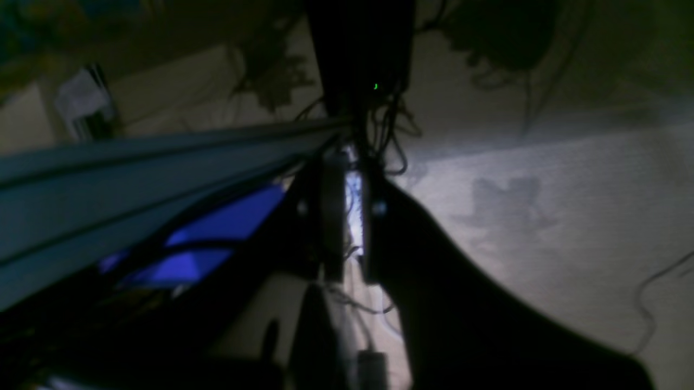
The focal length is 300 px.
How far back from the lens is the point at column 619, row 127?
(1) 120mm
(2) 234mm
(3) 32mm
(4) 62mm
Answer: (2) 234mm
